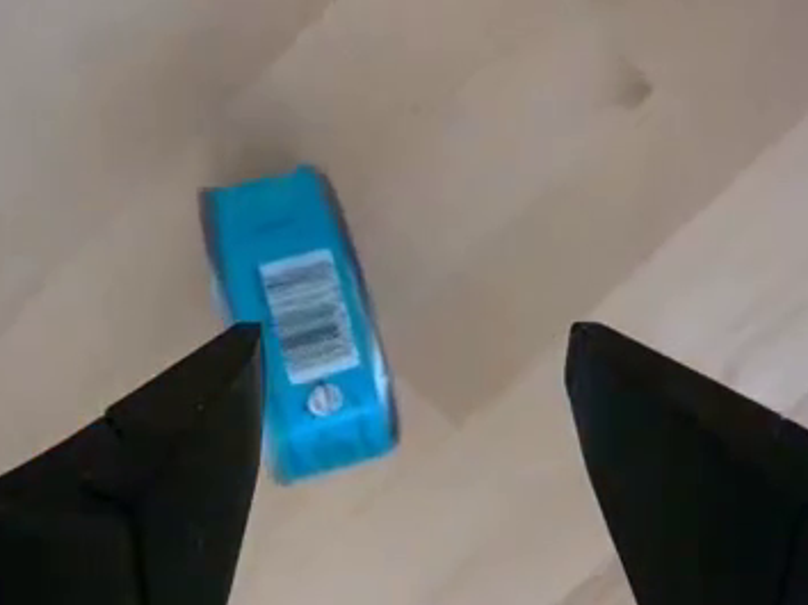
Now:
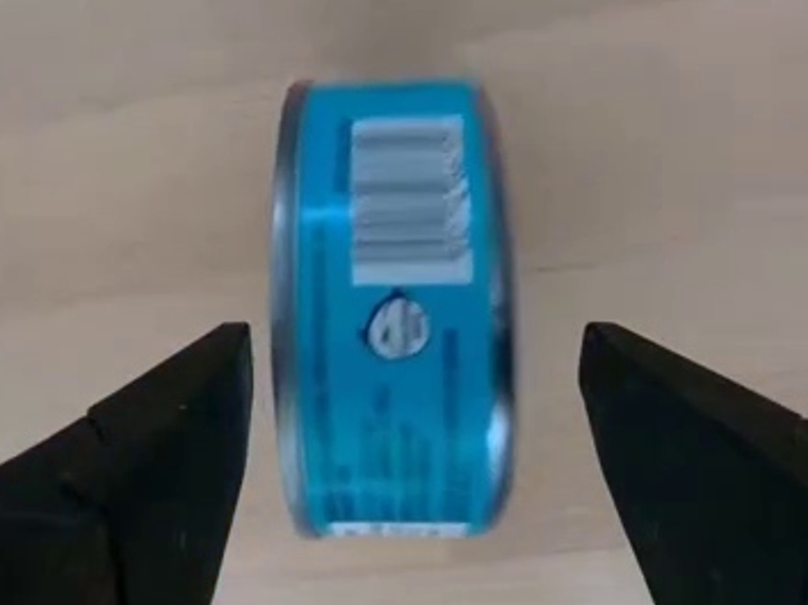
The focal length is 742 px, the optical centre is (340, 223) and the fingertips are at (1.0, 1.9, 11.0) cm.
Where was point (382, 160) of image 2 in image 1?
[287, 298]
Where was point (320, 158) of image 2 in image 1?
[244, 293]
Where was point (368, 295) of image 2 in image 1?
[303, 388]
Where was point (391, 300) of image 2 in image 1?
[317, 386]
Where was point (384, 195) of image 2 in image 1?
[295, 321]
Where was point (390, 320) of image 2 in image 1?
[318, 397]
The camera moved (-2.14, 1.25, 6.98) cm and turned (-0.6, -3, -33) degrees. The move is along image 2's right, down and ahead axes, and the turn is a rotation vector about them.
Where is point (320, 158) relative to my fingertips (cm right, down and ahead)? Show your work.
In image 1: (244, 293)
Lens distortion: small
Corrected for the turn = (244, 293) rotated by (0.6, 3, 33) degrees = (261, 233)
Parallax in y = 233 − 158 = 75 px
Pixels from centre = 233 − 223 = 10 px
Depth = (focal length × move down − pixels from centre × move ahead) ÷ parallax = (742 × 1.25 − 10 × 6.98) ÷ 75 = (927.5 − 69.8) ÷ 75 = 857.7 ÷ 75 = 11.4 cm
Right of the camera = (x − centre x) × depth ÷ focal length = (320 − 340) × 11.4 ÷ 742 = -0.3 cm
Down from the camera = (y − centre y) × depth ÷ focal length = (158 − 223) × 11.4 ÷ 742 = -1.0 cm
Offset = (right, down, depth) − fingertips = (-0.3, -1.0, 11.4) − (1.0, 1.9, 11.0) = (-1.3, -2.9, 0.4) cm
Between the fingers? no
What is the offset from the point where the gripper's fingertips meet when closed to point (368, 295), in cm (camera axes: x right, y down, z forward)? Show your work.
In image 1: (303, 388)
Lens distortion: small
Corrected for the turn = (303, 388) rotated by (0.6, 3, 33) degrees = (259, 344)
Parallax in x = 259 − 368 = -109 px
Pixels from centre = 259 − 340 = -81 px
Depth = (focal length × move right − pixels from centre × move ahead) ÷ parallax = (742 × (-2.14) − (-81) × 6.98) ÷ (-109) = (-1587.88 − (-565.38)) ÷ (-109) = -1022.5 ÷ (-109) = 9.4 cm
Right of the camera = (x − centre x) × depth ÷ focal length = (368 − 340) × 9.4 ÷ 742 = 0.4 cm
Down from the camera = (y − centre y) × depth ÷ focal length = (295 − 223) × 9.4 ÷ 742 = 0.9 cm
Offset = (right, down, depth) − fingertips = (0.4, 0.9, 9.4) − (1.0, 1.9, 11.0) = (-0.6, -1.0, -1.6) cm
Between the fingers? maybe
